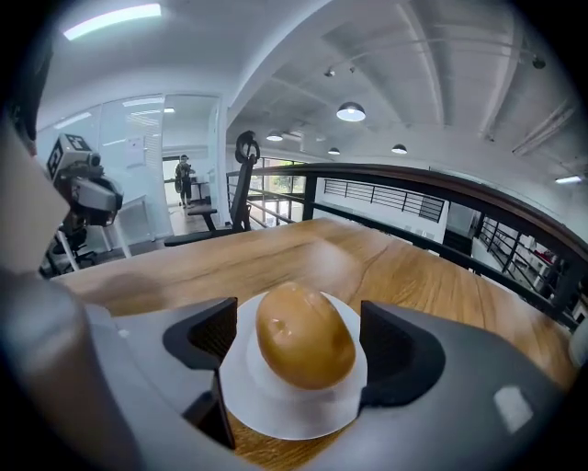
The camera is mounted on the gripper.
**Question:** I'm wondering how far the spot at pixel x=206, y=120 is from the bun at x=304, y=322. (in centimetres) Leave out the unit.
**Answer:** 508

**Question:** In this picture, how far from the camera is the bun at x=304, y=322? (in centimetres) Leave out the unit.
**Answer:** 8

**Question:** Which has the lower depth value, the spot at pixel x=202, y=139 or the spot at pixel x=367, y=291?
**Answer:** spot at pixel x=367, y=291

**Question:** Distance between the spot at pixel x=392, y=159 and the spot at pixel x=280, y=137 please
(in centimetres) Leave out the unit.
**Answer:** 424

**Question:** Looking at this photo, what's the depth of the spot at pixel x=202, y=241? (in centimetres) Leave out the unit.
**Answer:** 30

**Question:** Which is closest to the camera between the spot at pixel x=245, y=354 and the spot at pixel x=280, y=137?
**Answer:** spot at pixel x=245, y=354

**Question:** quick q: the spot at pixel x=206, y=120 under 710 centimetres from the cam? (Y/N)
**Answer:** Y

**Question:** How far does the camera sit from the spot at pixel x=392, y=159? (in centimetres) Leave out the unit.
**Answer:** 432

